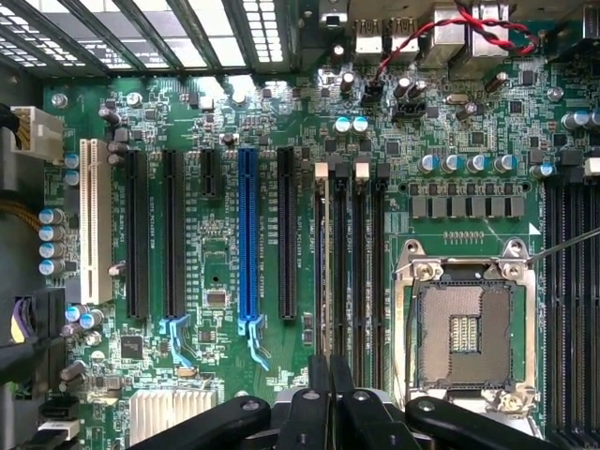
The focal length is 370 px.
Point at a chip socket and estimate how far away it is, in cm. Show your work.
Pixel: (463, 353)
Edge pixels: (464, 388), (466, 282)
Size in the image = sqrt((466 - 464)^2 + (388 - 282)^2) = 106 px
Actual size ≈ 5.7 cm
Distance = focal length * actual size / size in the image = 370 * 5.7 / 106 = 19.9 cm
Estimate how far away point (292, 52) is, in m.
0.180
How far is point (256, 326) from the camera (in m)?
0.191
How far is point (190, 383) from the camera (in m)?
0.202
